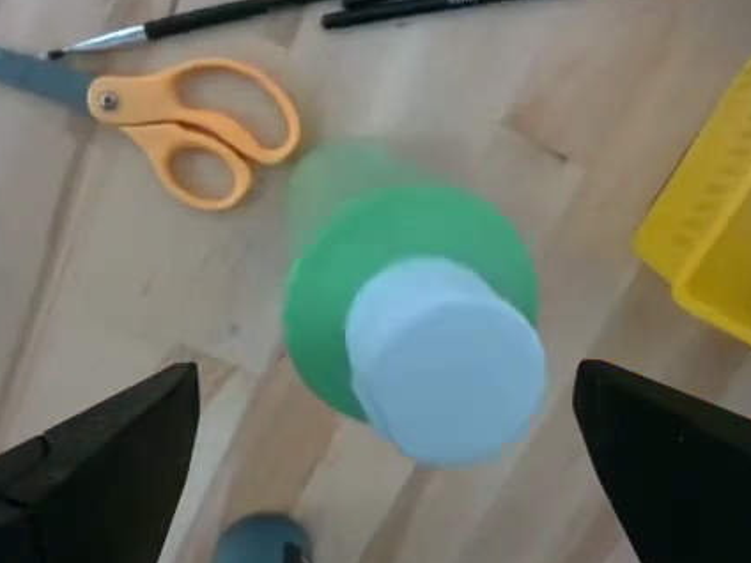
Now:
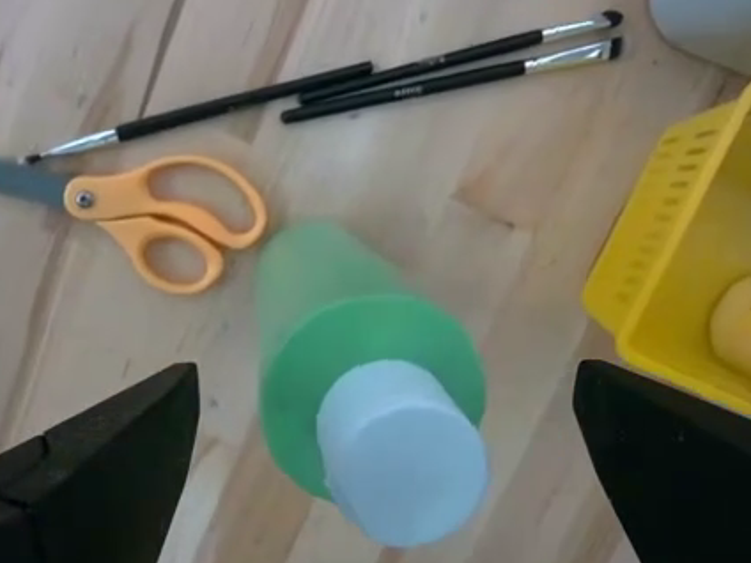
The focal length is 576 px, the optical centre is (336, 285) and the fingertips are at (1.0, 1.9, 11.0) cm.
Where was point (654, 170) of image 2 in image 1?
[733, 101]
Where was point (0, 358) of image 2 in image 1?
[19, 265]
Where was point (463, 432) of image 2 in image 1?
[520, 334]
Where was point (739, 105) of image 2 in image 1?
out of view
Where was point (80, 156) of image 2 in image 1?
[104, 54]
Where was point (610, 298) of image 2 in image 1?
[667, 241]
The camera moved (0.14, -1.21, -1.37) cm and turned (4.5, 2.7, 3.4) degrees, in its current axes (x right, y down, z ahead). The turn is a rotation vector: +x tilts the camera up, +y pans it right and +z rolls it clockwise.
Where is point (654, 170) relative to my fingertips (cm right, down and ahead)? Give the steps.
Match in image 1: (733, 101)
Lens distortion: small
Without the rotation = (733, 101) rotated by (-4.5, -2.7, -3.4) degrees = (676, 133)
Parallax in y = 133 − 170 = -37 px
Pixels from centre = 133 − 285 = -152 px
Depth = (focal length × move down − pixels from centre × move ahead) ÷ parallax = (576 × (-1.21) − (-152) × (-1.37)) ÷ (-37) = (-696.96 − 208.24) ÷ (-37) = -905.2 ÷ (-37) = 24.5 cm
Right of the camera ≈ 13.7 cm
Down from the camera ≈ -4.9 cm
From the fingertips = (right, down, depth) − fingertips = (13.7, -4.9, 24.5) − (1.0, 1.9, 11.0) = (12.7, -6.8, 13.5) cm
If I closed now, would that point be between the fingertips? no
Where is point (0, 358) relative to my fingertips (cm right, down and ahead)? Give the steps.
Match in image 1: (19, 265)
Lens distortion: small
Without the rotation = (19, 265) rotated by (-4.5, -2.7, -3.4) degrees = (-17, 331)
Parallax in y = 331 − 358 = -27 px
Pixels from centre = 331 − 285 = 46 px
Depth = (focal length × move down − pixels from centre × move ahead) ÷ parallax = (576 × (-1.21) − 46 × (-1.37)) ÷ (-27) = (-696.96 − (-63.02)) ÷ (-27) = -633.94 ÷ (-27) = 23.5 cm
Right of the camera = (x − centre x) × depth ÷ focal length = (0 − 336) × 23.5 ÷ 576 = -13.7 cm
Down from the camera = (y − centre y) × depth ÷ focal length = (358 − 285) × 23.5 ÷ 576 = 3.0 cm
From the fingertips = (right, down, depth) − fingertips = (-13.7, 3.0, 23.5) − (1.0, 1.9, 11.0) = (-14.7, 1.1, 12.5) cm
If I closed now, would that point be between the fingertips? no
